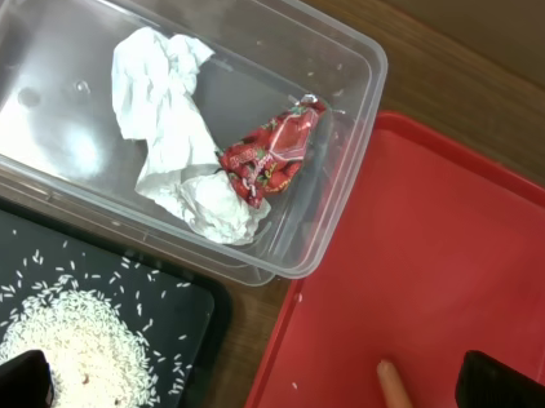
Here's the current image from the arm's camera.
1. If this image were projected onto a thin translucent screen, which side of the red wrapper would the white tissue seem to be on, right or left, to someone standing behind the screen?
right
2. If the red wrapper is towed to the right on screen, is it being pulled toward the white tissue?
no
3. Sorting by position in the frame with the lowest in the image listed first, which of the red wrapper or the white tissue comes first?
the red wrapper
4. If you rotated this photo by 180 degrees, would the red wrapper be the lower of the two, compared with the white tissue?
no
